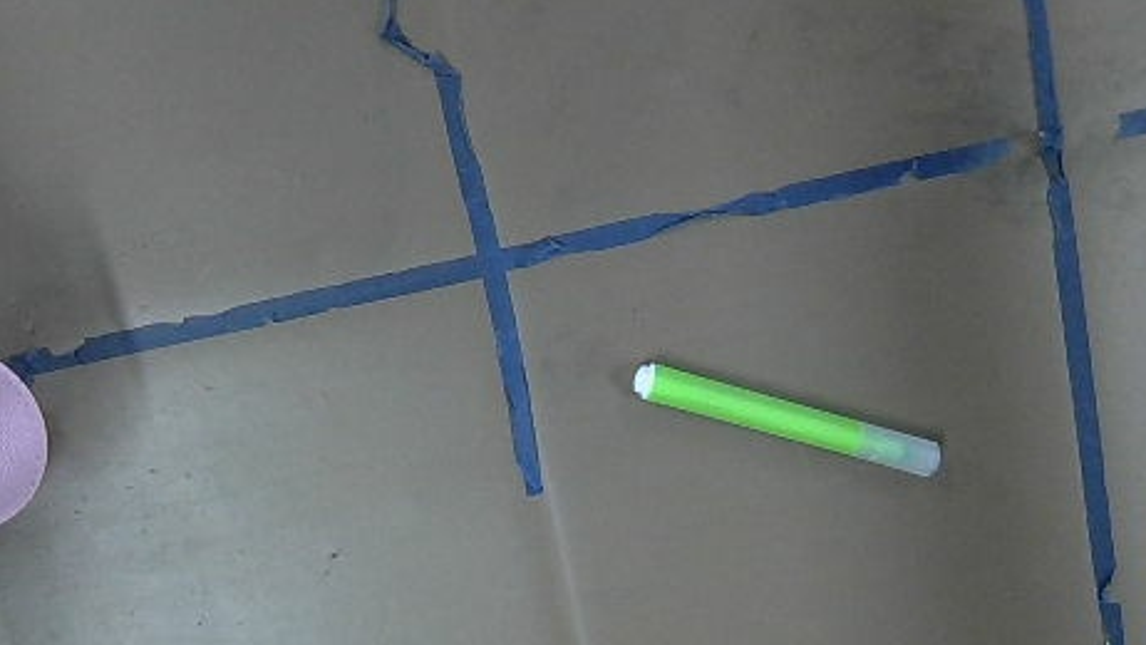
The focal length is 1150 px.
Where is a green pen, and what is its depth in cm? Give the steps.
Position in the image: (668, 388)
Endpoints: (635, 377), (939, 461)
Apparent size = √((939 - 635)² + (461 - 377)²) = 315 px
Physical size ≈ 13.6 cm
Depth = focal length × physical size / apparent size = 1150 × 13.6 / 315 = 49.7 cm
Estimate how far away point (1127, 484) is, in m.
0.503
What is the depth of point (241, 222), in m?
0.479
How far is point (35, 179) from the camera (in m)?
0.474
